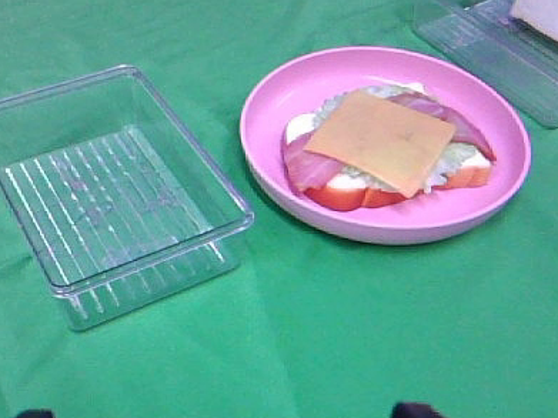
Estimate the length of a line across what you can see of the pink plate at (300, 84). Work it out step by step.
Actual span: about 20.8 cm
Opposite edges: (243, 145), (530, 145)
Apparent span = 530 - 243 = 287 px
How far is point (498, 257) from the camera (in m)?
0.483
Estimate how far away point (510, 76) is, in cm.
59.1
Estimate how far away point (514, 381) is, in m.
0.420
